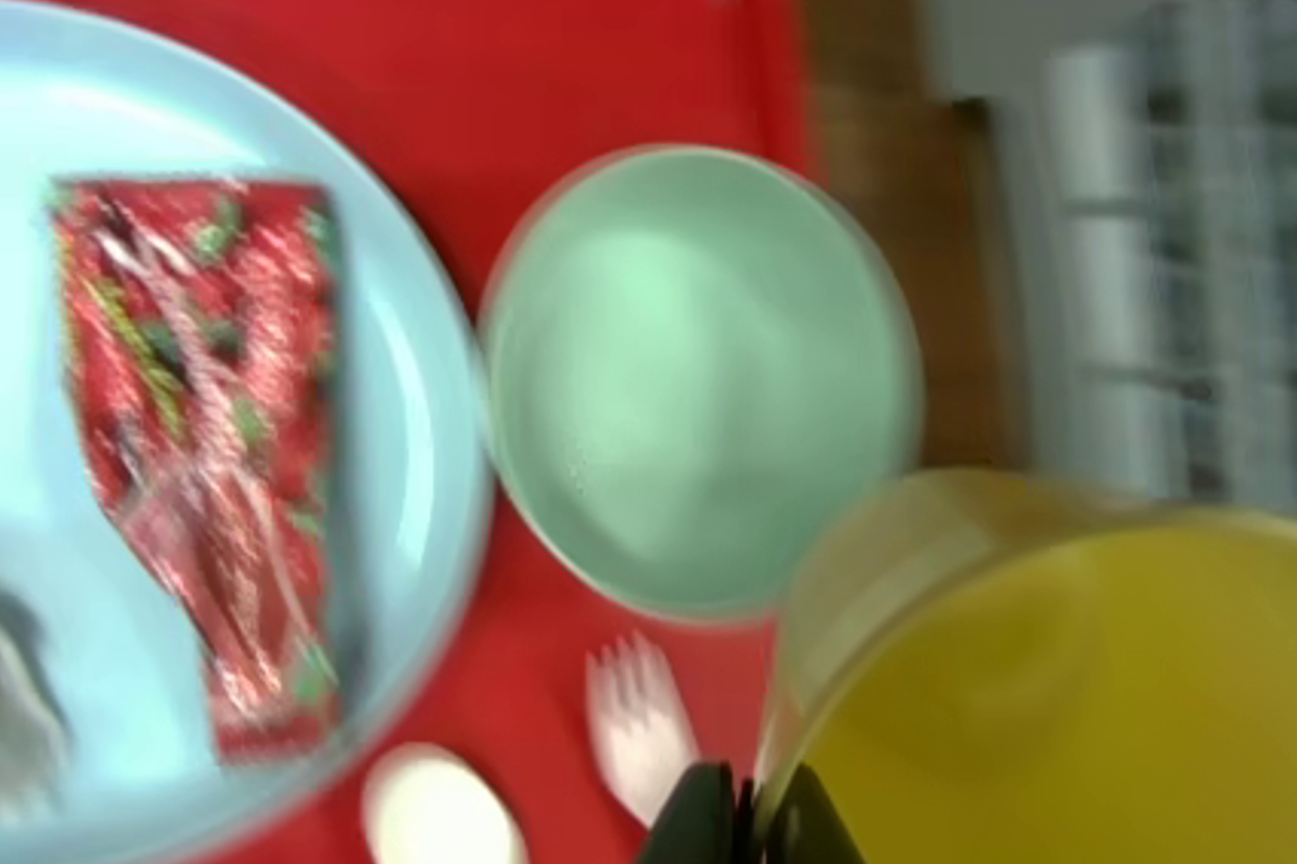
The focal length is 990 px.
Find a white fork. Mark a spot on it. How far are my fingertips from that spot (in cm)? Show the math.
Where the fingertips would meet: pixel (747, 815), depth ≈ 9.5 cm
White fork: pixel (642, 734), depth ≈ 28.2 cm
Forward = object depth - fingertip depth = 28.2 - 9.5 = 18.7 cm
Right of the fingertips ≈ -3.2 cm
Down from the fingertips ≈ 4.3 cm
Distance = √(forward² + right² + down²) = √(18.7² + (-3.2)² + 4.3²) = 19.5 cm
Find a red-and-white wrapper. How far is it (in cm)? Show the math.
Location: (212, 444)
Edge pixels: (188, 181), (237, 762)
Size in pixels = √((237 - 188)² + (762 - 181)²) = 583 px
True size ≈ 13.4 cm
Depth = focal length · true size / size in pixels = 990 · 13.4 / 583 = 22.8 cm
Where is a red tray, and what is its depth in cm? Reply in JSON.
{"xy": [547, 38], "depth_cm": 27.6}
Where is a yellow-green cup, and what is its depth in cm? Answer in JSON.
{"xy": [1185, 767], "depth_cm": 13.3}
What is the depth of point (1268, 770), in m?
0.12
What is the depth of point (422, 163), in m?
0.26
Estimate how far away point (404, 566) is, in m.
0.24
